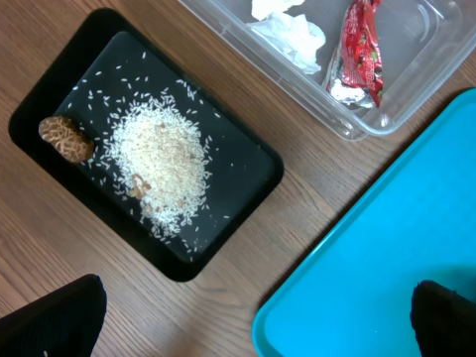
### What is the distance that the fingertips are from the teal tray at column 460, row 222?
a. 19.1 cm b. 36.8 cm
b

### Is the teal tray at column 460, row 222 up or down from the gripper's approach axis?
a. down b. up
a

